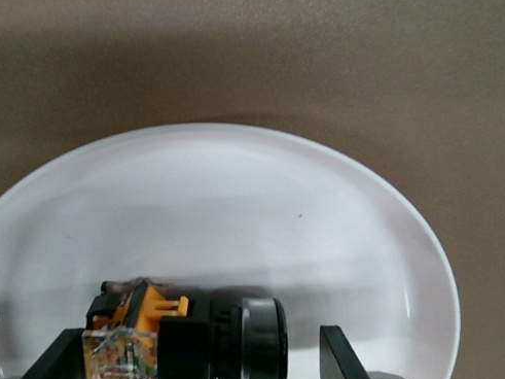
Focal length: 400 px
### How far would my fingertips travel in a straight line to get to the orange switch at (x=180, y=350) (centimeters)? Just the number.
3.9

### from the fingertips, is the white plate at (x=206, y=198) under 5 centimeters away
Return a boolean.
false

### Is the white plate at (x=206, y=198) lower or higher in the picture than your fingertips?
higher

